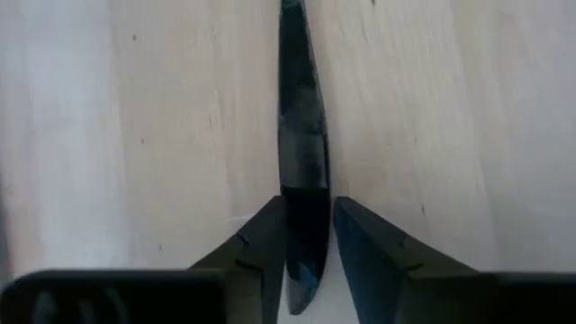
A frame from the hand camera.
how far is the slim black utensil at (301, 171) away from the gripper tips 0.027 meters from the fingertips.
